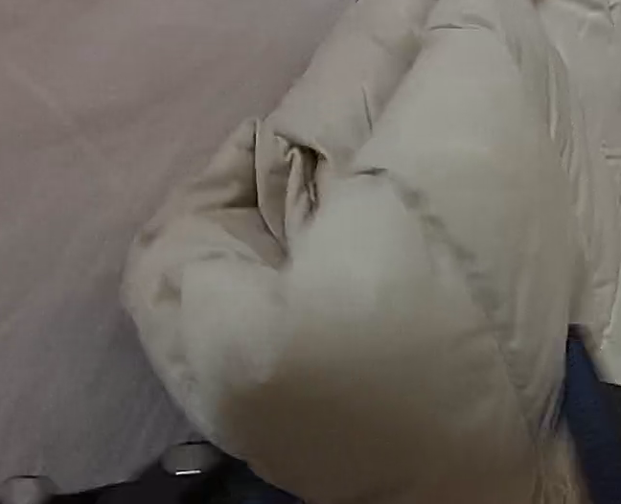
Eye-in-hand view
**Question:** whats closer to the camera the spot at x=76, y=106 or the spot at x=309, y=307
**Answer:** The spot at x=309, y=307.

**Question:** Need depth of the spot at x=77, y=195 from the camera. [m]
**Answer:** 0.091 metres.

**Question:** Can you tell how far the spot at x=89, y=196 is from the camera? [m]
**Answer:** 0.093 metres.

